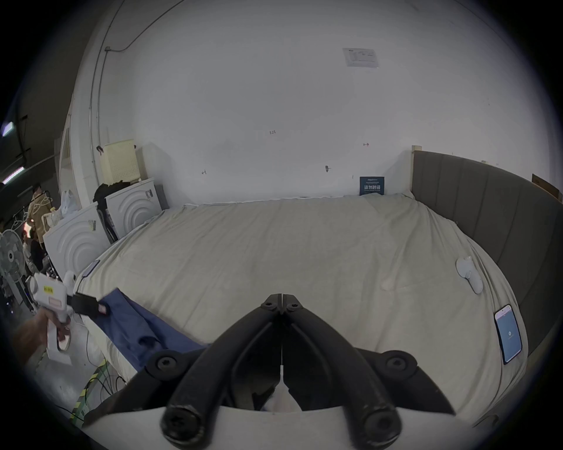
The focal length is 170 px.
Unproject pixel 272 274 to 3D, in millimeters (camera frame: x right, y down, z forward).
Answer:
(-26, 137, 453)

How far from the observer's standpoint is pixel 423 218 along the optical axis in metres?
0.555

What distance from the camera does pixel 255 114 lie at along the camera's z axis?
987 mm

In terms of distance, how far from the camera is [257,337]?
6.6cm

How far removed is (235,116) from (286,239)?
99.5 cm

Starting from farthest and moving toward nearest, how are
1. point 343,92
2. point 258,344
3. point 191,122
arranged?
point 191,122 → point 343,92 → point 258,344

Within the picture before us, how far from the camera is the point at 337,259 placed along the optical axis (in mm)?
464

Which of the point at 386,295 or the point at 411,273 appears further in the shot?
the point at 411,273

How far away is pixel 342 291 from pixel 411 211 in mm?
587

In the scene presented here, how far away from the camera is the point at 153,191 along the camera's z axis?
51.69 inches

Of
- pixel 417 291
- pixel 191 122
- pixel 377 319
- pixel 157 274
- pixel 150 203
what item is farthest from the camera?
pixel 150 203

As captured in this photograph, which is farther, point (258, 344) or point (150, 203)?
point (150, 203)

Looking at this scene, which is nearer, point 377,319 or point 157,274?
point 377,319

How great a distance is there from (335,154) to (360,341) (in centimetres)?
104.5

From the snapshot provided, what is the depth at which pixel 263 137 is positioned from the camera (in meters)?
1.053

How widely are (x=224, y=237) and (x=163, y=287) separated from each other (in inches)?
13.06

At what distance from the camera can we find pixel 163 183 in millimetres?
1438

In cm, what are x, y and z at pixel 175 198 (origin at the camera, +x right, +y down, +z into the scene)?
(-108.7, -27.6, 148.4)

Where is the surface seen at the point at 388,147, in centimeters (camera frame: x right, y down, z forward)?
(71.5, -51.8, 88.2)

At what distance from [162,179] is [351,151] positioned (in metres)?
1.768

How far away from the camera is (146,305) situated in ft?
1.171

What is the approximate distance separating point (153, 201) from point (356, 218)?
1.718 metres

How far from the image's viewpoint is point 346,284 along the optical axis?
37.8cm
